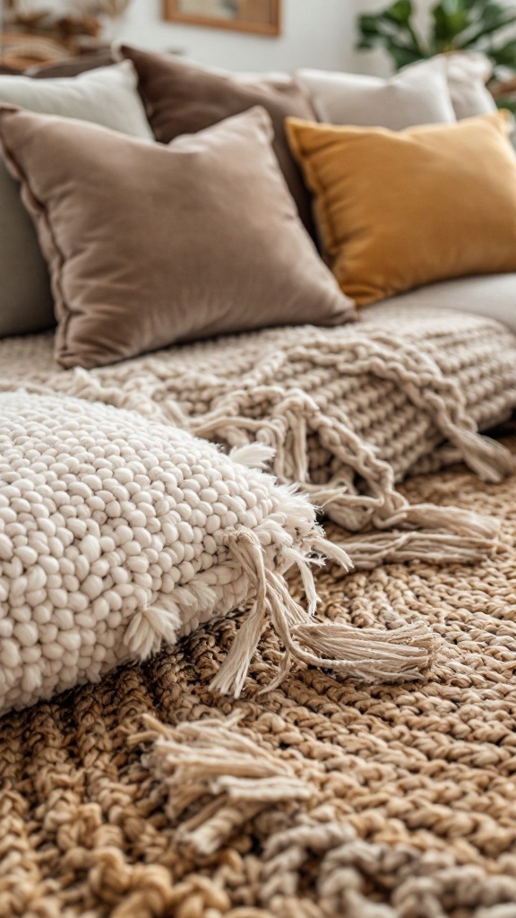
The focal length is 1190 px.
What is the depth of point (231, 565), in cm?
136.7
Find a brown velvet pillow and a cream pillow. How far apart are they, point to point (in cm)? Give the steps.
Brown velvet pillow: at (217, 102), depth ≈ 213.3 cm
Cream pillow: at (382, 97), depth ≈ 236.8 cm
Difference across the image ≈ 33.1 cm
Depth difference = 236.8 - 213.3 = 23.5 cm
Straight-line distance = √(difference across the image² + depth difference²) = √(33.1² + 23.5²) = 40.6 cm
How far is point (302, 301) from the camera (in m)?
1.920
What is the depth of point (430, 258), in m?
2.154
